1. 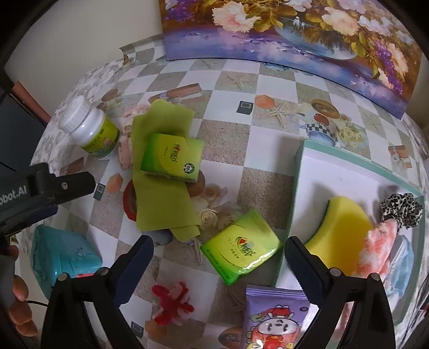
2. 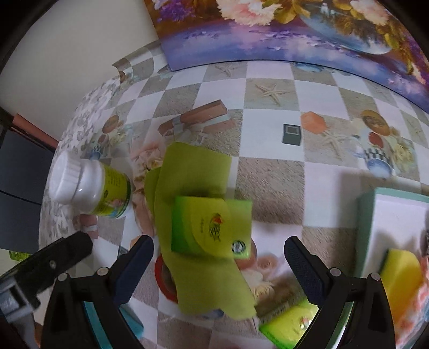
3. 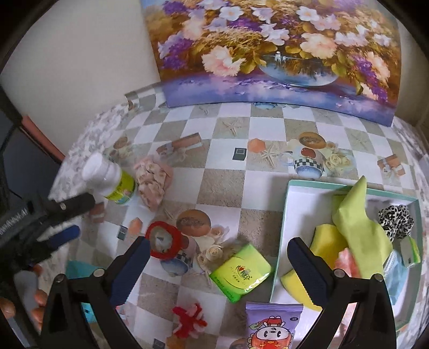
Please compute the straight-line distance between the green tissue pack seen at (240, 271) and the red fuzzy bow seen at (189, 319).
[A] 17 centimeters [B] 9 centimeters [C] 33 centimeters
[B] 9 centimeters
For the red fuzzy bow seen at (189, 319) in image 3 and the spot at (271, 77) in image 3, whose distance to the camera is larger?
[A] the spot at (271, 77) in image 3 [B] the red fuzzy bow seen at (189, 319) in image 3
[A] the spot at (271, 77) in image 3
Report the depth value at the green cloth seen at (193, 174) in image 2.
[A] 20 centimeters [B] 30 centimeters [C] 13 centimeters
[C] 13 centimeters
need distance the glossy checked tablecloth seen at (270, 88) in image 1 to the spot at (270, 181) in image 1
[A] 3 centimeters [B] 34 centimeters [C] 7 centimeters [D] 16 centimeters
[D] 16 centimeters
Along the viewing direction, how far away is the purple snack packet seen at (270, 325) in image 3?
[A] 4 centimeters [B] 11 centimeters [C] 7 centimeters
[B] 11 centimeters
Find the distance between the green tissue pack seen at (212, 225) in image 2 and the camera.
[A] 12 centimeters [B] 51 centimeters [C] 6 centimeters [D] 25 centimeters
[A] 12 centimeters
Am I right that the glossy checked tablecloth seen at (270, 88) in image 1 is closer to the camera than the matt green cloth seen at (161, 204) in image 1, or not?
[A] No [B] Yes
[A] No
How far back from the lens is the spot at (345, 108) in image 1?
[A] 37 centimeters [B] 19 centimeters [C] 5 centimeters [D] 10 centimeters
[B] 19 centimeters
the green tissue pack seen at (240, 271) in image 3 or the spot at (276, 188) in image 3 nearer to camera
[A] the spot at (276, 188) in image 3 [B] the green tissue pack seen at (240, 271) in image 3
[B] the green tissue pack seen at (240, 271) in image 3
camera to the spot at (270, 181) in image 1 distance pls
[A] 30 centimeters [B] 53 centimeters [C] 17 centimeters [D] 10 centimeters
[C] 17 centimeters
